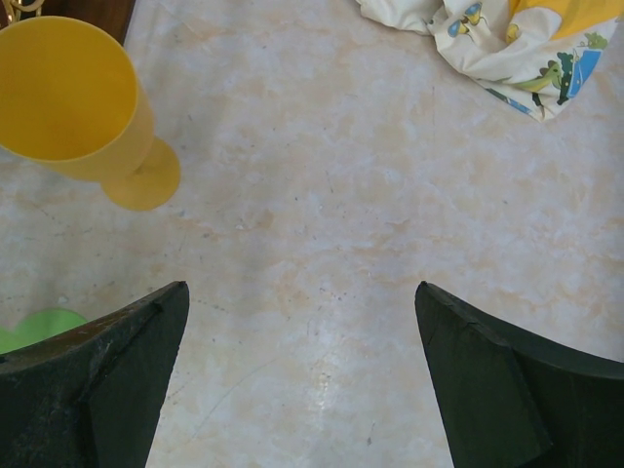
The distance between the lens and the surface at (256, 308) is 0.368 metres.
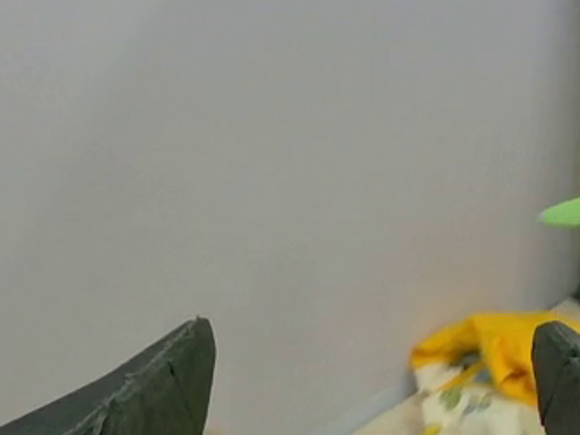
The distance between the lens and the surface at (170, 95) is 0.553 metres.
